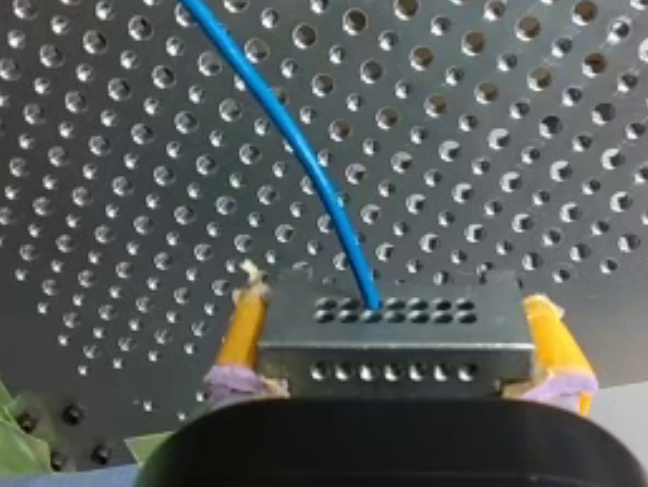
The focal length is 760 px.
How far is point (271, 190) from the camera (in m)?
0.326
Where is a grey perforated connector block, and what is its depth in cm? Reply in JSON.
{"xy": [439, 344], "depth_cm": 11.1}
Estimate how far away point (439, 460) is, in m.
0.081
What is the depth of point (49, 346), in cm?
37.9
